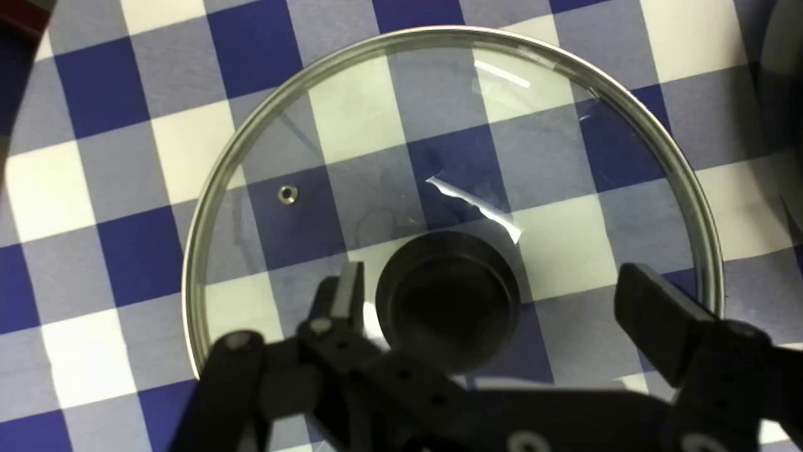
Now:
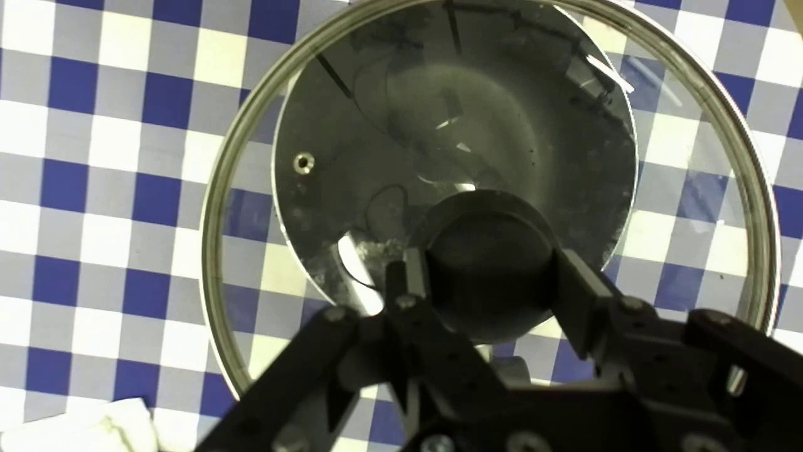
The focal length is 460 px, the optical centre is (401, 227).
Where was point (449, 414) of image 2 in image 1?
on the gripper
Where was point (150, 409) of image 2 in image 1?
out of view
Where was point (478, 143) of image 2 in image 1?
out of view
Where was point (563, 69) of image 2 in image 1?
out of view
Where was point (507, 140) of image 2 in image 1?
out of view
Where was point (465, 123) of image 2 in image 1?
out of view
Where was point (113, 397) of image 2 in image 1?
out of view
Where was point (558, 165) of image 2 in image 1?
out of view
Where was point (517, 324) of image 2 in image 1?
moved
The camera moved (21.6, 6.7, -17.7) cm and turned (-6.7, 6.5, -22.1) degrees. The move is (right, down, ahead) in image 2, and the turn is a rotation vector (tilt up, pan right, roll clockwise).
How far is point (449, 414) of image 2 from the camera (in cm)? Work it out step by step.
Match in image 1: it moves with the camera, so can't triangulate
Depth by eye ≈ 8.4 cm
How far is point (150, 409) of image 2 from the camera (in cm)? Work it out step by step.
Match in image 1: out of view, so can't triangulate
Depth by eye ≈ 43.4 cm
